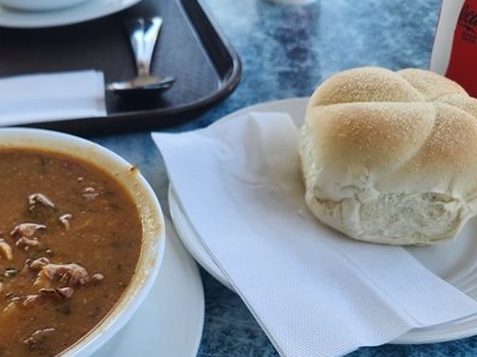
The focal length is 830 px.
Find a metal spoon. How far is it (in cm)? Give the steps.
Position in the image: (143, 60)
Edge pixels: (141, 96), (144, 18)
Size in the image = sqrt((144 - 141)**2 + (96 - 18)**2) = 78 px
Real size ~ 5.0 cm
Distance = focal length * real size / size in the image = 830 * 5.0 / 78 = 53.2 cm
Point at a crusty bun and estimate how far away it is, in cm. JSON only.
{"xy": [400, 154], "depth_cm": 36.4}
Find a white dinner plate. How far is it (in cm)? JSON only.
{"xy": [466, 260], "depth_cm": 37.1}
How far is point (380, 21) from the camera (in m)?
0.603
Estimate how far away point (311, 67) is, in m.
0.545
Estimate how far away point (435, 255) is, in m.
0.378
